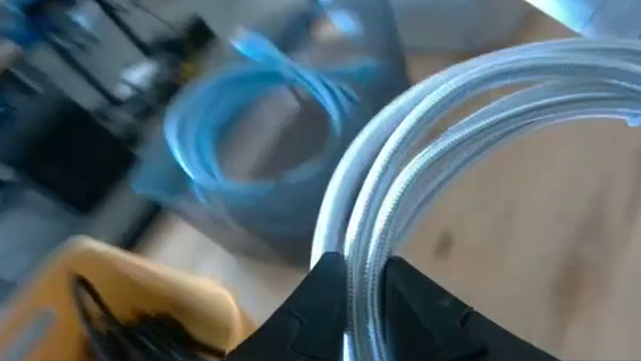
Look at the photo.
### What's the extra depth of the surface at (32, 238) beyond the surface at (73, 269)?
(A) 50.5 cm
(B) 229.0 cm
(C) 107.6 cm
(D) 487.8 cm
(B) 229.0 cm

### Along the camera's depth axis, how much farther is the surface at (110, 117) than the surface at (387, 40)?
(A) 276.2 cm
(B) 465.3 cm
(A) 276.2 cm

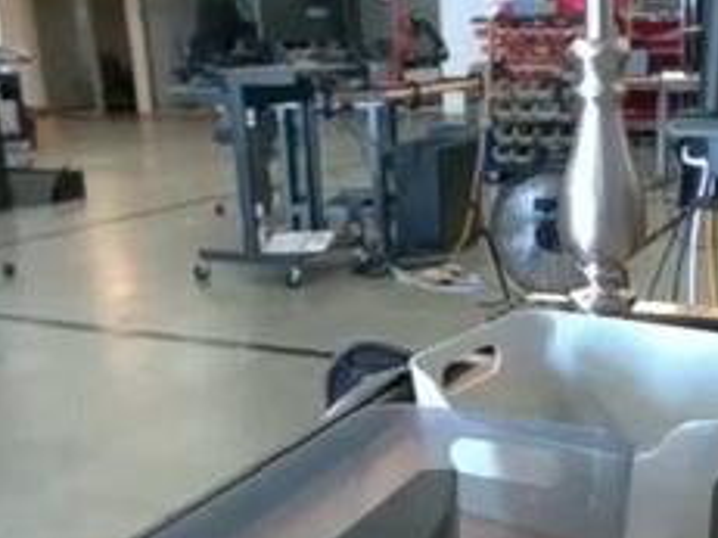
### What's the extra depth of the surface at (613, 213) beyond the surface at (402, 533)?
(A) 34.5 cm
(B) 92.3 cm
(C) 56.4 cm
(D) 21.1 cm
(C) 56.4 cm

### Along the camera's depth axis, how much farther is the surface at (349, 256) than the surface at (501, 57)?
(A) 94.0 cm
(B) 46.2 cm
(A) 94.0 cm

